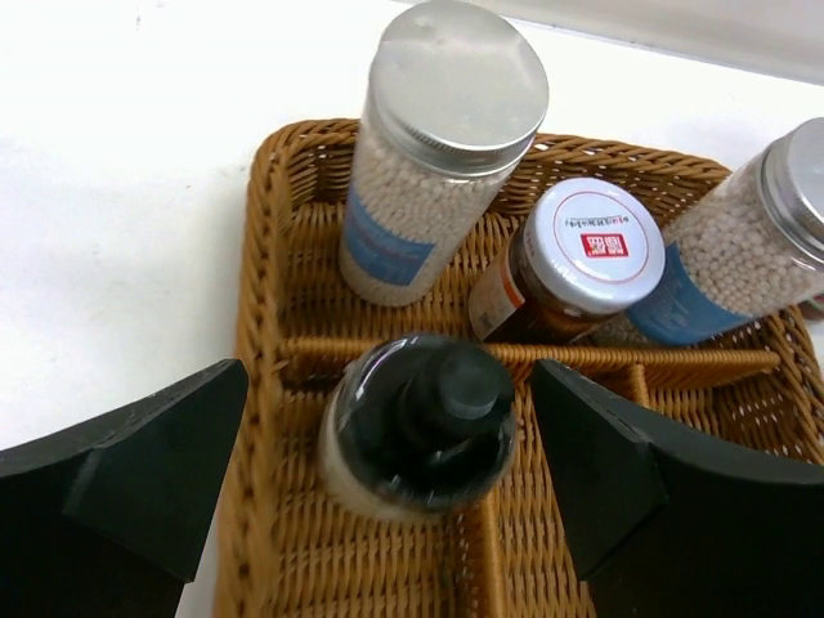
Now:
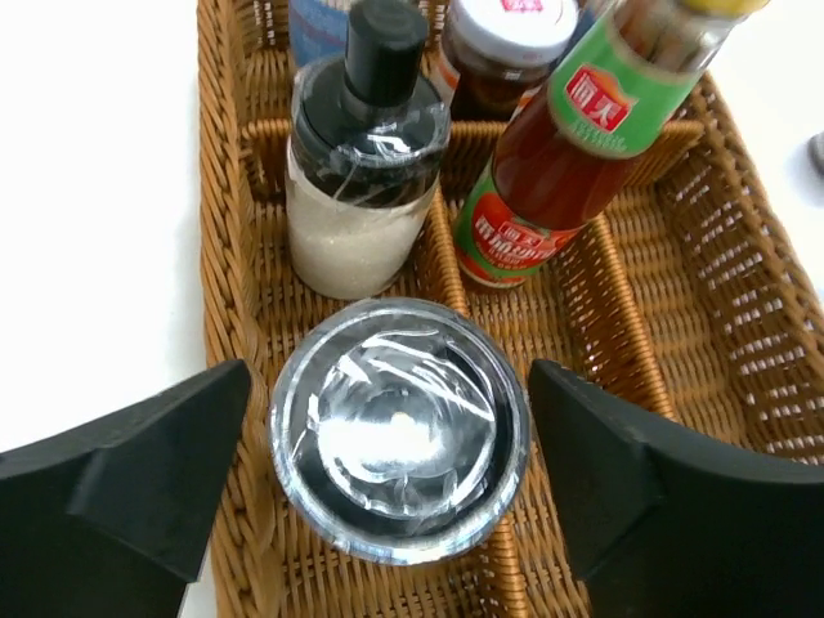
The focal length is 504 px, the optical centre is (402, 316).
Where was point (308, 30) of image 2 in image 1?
[365, 240]
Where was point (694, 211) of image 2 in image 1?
[756, 435]
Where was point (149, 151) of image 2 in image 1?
[180, 309]
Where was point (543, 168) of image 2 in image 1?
hidden
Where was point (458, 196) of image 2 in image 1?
hidden
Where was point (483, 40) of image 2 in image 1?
[556, 283]
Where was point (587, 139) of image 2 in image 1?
hidden
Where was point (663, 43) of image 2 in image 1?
hidden
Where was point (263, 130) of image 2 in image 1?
[302, 349]
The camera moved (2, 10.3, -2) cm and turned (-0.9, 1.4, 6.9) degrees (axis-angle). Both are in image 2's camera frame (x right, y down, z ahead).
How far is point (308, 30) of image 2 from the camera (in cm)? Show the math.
Same point in image 1: (365, 240)
Lens distortion: small
With the camera's turn undone = (365, 240) rotated by (0.9, -1.4, -6.9) degrees = (343, 237)
Shift in y = 237 − 30 = 207 px
Pixels from centre = 237 − 316 = -79 px
Depth = (focal length × move down − pixels from centre × move ahead) ÷ shift = (504 × 10.3 − (-79) × (-2)) ÷ 207 = (5191.2 − 158) ÷ 207 = 5033.2 ÷ 207 = 24.3 cm
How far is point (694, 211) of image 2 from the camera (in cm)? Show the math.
Same point in image 1: (756, 435)
Lens distortion: small
With the camera's turn undone = (756, 435) rotated by (0.9, -1.4, -6.9) degrees = (748, 383)
Shift in y = 383 − 211 = 172 px
Pixels from centre = 383 − 316 = 67 px
Depth = (focal length × move down − pixels from centre × move ahead) ÷ shift = (504 × 10.3 − 67 × (-2)) ÷ 172 = (5191.2 − (-134)) ÷ 172 = 5325.2 ÷ 172 = 31.0 cm
